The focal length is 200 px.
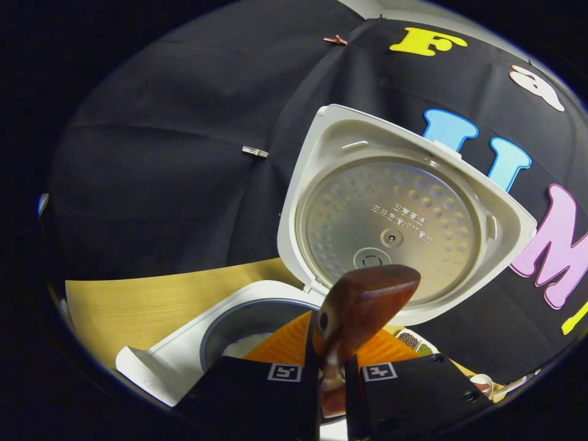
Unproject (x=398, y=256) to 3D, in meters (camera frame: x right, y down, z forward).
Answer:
(0.104, 0.042, 0.176)

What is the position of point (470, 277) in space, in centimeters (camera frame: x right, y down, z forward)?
(17.3, 6.5, 13.1)

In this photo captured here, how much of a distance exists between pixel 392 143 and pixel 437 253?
4.87 inches

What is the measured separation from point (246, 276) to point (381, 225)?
372 mm

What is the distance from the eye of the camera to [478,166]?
364 mm

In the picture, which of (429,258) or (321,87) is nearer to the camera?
(429,258)

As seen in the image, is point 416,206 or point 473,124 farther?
point 473,124

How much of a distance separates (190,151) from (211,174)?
173 millimetres

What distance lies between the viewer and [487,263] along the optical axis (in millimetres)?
116

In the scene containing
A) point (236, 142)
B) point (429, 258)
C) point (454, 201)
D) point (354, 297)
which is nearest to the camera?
point (354, 297)

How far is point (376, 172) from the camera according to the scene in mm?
160

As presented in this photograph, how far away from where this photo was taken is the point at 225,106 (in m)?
0.667

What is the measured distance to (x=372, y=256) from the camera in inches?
7.68

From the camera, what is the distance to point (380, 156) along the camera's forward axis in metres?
0.150

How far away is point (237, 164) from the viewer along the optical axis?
900 mm

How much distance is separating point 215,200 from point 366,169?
91.8cm

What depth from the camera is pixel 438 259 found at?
15.1 cm

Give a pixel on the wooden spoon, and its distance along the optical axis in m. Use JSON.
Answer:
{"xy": [359, 306], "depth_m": 0.057}
